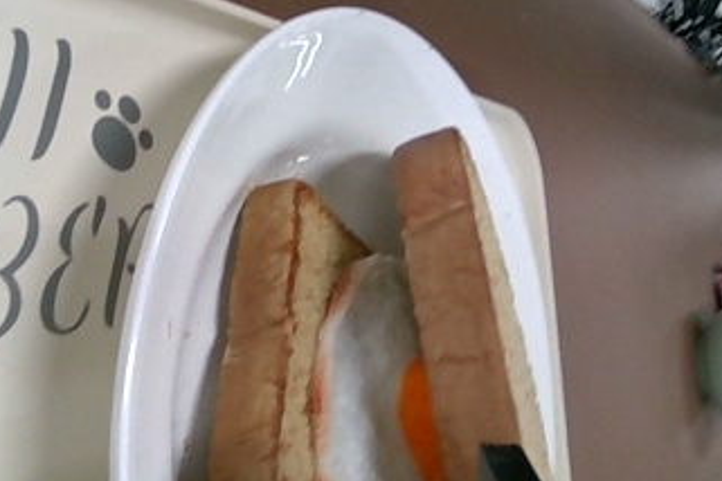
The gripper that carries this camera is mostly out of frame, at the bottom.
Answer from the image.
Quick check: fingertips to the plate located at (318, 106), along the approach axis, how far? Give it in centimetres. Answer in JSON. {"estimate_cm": 8.4}
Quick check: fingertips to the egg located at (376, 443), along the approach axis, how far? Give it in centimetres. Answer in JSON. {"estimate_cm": 4.5}
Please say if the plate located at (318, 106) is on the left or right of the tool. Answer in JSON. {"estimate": "right"}
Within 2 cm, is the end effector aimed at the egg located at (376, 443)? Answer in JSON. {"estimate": false}
